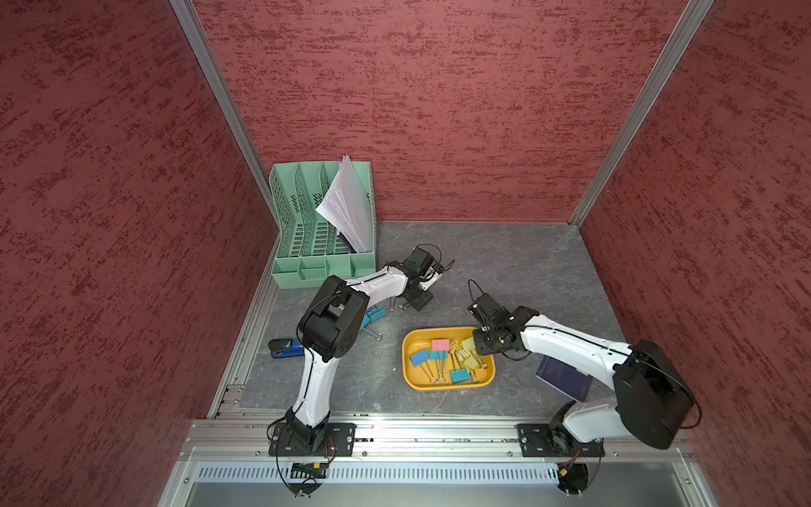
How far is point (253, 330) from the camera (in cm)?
96.5
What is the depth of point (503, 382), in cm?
84.8
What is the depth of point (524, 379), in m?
0.857
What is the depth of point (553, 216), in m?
1.257
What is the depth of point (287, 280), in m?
0.997
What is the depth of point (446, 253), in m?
1.143
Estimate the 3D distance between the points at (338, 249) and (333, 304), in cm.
57.1
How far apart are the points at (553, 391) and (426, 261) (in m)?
0.495
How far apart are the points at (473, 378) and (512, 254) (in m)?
0.487
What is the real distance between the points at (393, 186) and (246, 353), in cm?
72.6
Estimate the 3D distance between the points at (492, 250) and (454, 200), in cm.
24.1
